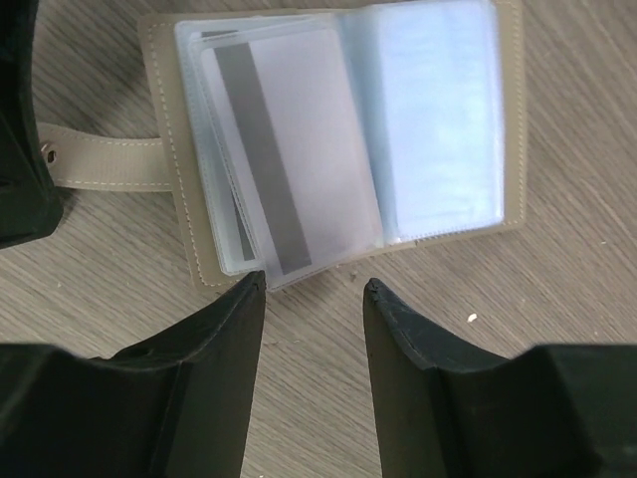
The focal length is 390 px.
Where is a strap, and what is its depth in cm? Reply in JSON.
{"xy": [85, 161], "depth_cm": 15.0}
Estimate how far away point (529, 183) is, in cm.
19.1
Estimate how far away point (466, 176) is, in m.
0.176
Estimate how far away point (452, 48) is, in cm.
16.2
